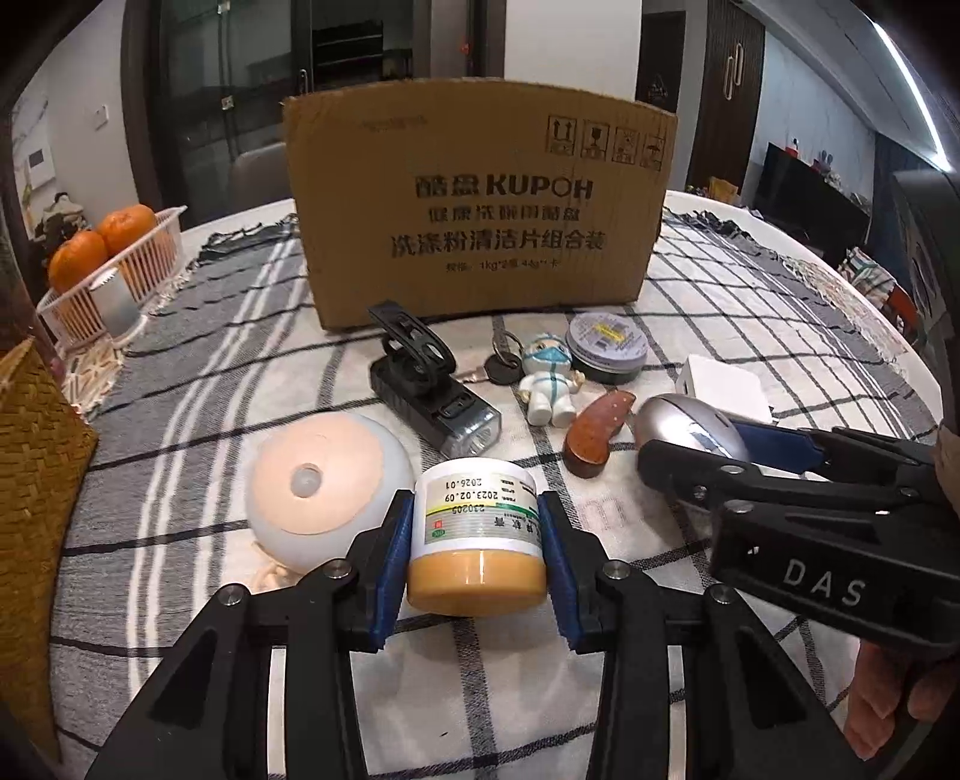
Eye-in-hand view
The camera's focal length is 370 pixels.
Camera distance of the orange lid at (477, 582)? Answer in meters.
0.083m.
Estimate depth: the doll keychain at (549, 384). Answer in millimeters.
175mm.
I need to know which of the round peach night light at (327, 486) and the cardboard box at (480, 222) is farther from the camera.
The cardboard box.
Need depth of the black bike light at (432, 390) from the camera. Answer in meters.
0.164m.
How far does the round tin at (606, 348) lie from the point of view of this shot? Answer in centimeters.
19.3cm.
